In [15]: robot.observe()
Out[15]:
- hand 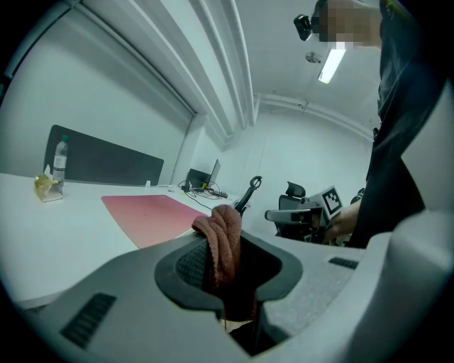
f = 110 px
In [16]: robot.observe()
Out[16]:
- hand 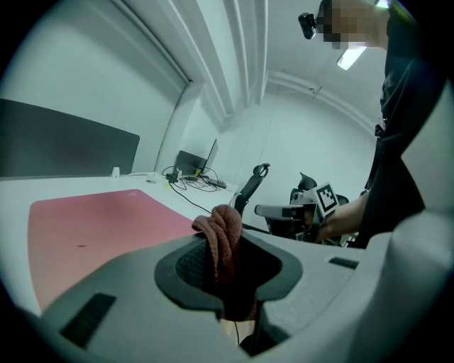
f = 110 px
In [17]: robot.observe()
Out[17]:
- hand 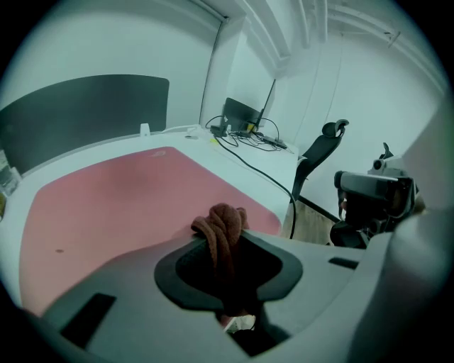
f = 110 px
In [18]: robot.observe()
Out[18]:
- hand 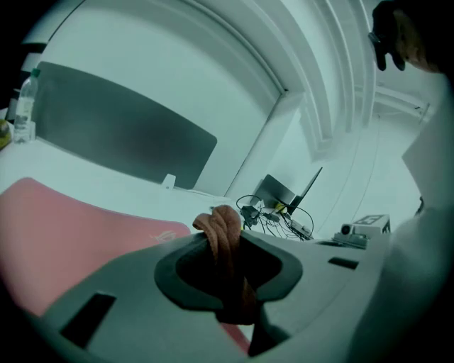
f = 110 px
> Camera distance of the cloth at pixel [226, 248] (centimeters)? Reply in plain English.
The range from the camera to the cloth at pixel [226, 248] is 9 centimetres.
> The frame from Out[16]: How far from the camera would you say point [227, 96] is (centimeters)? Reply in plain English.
The camera depth at point [227, 96] is 134 centimetres.
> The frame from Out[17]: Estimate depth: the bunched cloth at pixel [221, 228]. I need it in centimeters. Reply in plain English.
The distance between the lens and the bunched cloth at pixel [221, 228] is 9 centimetres.
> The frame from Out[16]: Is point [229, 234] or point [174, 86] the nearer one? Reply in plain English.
Between point [229, 234] and point [174, 86], the one closer to the camera is point [229, 234].
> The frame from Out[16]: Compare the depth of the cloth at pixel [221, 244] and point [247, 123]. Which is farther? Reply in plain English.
Given the cloth at pixel [221, 244] and point [247, 123], the farther one from the lens is point [247, 123].
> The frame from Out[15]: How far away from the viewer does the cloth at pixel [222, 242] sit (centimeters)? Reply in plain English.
The cloth at pixel [222, 242] appears at a camera distance of 9 centimetres.
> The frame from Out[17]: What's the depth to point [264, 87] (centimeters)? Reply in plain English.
Measured from the camera, point [264, 87] is 103 centimetres away.
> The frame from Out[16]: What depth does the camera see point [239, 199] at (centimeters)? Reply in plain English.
In camera coordinates, point [239, 199] has a depth of 107 centimetres.
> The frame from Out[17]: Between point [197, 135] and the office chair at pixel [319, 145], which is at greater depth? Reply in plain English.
Measured from the camera, the farther of point [197, 135] and the office chair at pixel [319, 145] is the office chair at pixel [319, 145].
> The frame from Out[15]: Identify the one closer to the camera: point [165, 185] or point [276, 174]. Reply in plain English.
Between point [165, 185] and point [276, 174], the one closer to the camera is point [165, 185].
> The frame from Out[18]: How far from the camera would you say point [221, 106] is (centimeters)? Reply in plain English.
The camera sees point [221, 106] at a depth of 58 centimetres.
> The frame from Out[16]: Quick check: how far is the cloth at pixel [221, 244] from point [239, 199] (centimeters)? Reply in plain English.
Point [239, 199] lies at a distance from the cloth at pixel [221, 244] of about 99 centimetres.
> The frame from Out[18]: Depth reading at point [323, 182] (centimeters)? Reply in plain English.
Point [323, 182] sits 118 centimetres from the camera.
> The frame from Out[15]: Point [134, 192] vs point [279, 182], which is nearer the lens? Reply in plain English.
Comparing point [134, 192] and point [279, 182], the smaller distance from the camera belongs to point [134, 192].
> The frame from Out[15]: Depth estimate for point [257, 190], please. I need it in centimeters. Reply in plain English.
The distance from the camera to point [257, 190] comes out to 210 centimetres.
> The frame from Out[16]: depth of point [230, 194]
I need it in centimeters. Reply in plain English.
The distance from the camera to point [230, 194] is 104 centimetres.
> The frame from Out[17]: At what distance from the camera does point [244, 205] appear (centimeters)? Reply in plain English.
The range from the camera to point [244, 205] is 20 centimetres.
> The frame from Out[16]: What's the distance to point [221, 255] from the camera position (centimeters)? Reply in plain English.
Relative to the camera, point [221, 255] sits at a depth of 9 centimetres.
